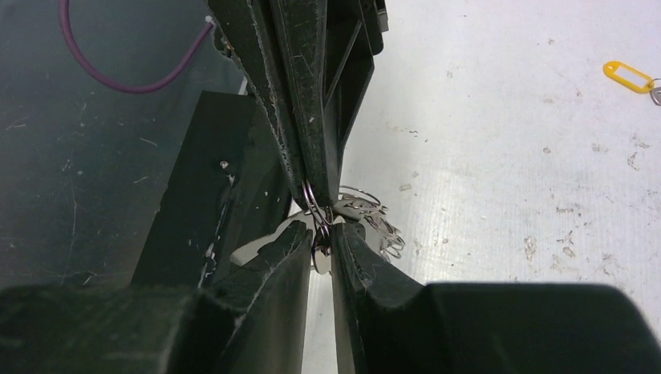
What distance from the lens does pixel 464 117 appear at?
366mm

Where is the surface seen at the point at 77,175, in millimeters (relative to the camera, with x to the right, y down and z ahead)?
(-286, -13, 386)

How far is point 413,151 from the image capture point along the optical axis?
0.358m

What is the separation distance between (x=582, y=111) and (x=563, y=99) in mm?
22

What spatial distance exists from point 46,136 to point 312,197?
1.437 feet

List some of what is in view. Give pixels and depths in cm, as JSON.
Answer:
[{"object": "yellow tag", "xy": [628, 75], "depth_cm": 36.5}]

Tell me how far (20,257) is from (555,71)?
1.979 feet

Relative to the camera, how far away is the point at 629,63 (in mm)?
370

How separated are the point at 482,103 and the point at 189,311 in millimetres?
391

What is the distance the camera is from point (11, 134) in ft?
1.364

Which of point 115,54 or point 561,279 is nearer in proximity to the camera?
point 561,279

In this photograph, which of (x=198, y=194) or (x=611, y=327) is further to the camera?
(x=198, y=194)

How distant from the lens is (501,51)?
39.0cm

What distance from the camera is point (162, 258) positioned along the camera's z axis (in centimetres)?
34.4

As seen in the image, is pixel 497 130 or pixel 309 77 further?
pixel 497 130

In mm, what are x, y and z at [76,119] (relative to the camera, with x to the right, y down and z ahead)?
(-307, -81, 414)

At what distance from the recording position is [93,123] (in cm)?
40.9

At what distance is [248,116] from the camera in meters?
0.391
